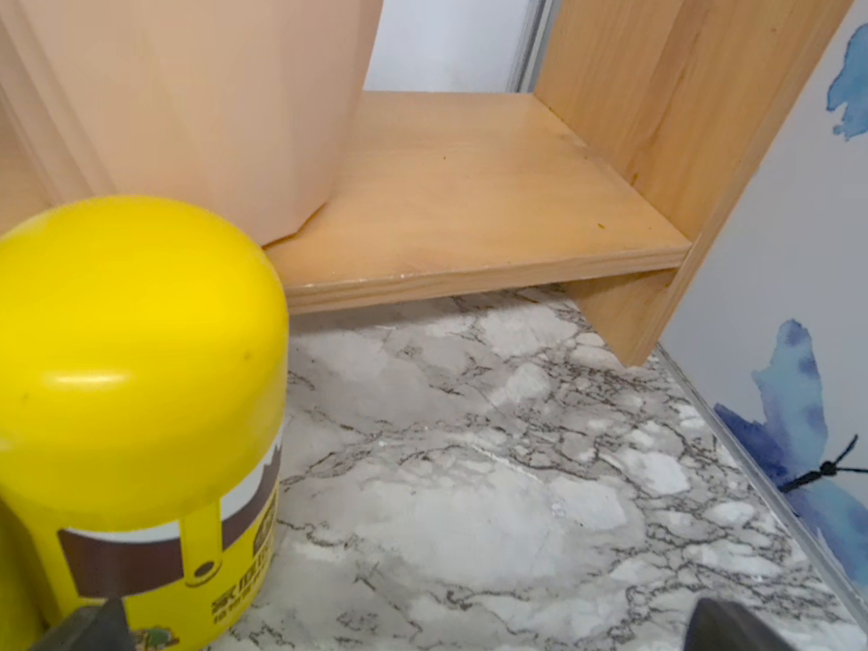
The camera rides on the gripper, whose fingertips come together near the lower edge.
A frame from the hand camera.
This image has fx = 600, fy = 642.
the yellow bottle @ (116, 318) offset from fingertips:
Left: 0.06 m; up: 0.03 m; forward: 0.05 m.
